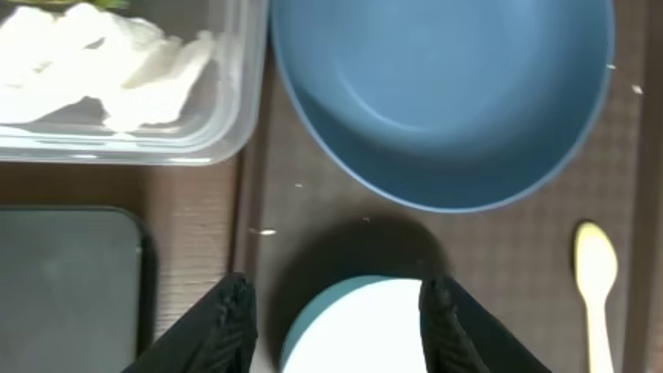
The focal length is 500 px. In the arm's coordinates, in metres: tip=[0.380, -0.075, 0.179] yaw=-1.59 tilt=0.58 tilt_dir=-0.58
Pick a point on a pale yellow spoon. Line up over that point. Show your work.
Pale yellow spoon: pixel (595, 248)
Spot straight below the gripper: (221, 196)
Error right in the image ≈ 0.253 m
Error up in the image ≈ -0.043 m
Image right, in the arm's axes = (cos(yaw), sin(yaw)) = (cos(-1.59), sin(-1.59)) = (-0.019, -1.000)
Image up, in the arm's axes = (-sin(yaw), cos(yaw)) = (1.000, -0.019)
Move = error right × image right + error up × image up = 0.253 × (-0.019, -1.000) + (-0.043) × (1.000, -0.019) = (-0.048, -0.252) m
Target = tip + move = (0.380, -0.075) + (-0.048, -0.252) = (0.332, -0.327) m
Distance to move = √((-0.048)² + (-0.252)²) = 0.257 m
Lined up before moving (within 0.02 m)? 0.257 ≥ 0.02, so no
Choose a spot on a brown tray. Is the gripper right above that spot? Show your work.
Brown tray: pixel (323, 233)
Spot straight below the gripper: (221, 196)
Error right in the image ≈ 0.057 m
Error up in the image ≈ -0.023 m
Image right, in the arm's axes = (cos(yaw), sin(yaw)) = (cos(-1.59), sin(-1.59)) = (-0.019, -1.000)
Image up, in the arm's axes = (-sin(yaw), cos(yaw)) = (1.000, -0.019)
Move = error right × image right + error up × image up = 0.057 × (-0.019, -1.000) + (-0.023) × (1.000, -0.019) = (-0.024, -0.057) m
Target = tip + move = (0.380, -0.075) + (-0.024, -0.057) = (0.356, -0.132) m
Distance to move = √((-0.024)² + (-0.057)²) = 0.062 m
Lined up (within 0.02 m)? 0.062 ≥ 0.02, so no
